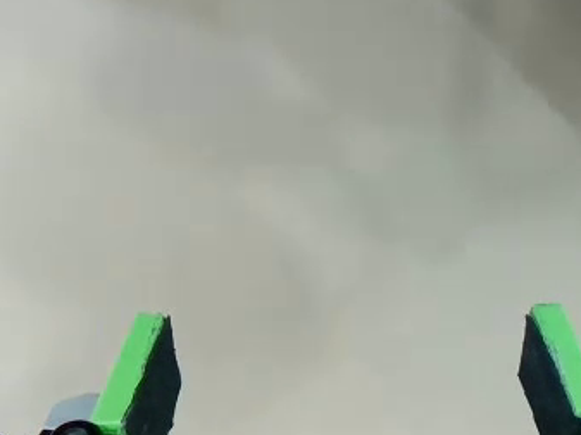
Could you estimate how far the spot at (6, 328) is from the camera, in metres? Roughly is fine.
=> Looks like 0.39 metres.
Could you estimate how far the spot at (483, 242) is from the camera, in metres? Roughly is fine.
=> Looks like 0.36 metres.
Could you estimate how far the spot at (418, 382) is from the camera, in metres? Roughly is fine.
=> Looks like 0.37 metres.
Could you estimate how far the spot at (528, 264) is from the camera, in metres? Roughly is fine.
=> Looks like 0.36 metres.
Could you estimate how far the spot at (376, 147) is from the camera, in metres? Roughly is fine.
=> Looks like 0.37 metres.
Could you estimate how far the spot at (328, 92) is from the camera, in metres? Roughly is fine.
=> Looks like 0.37 metres.
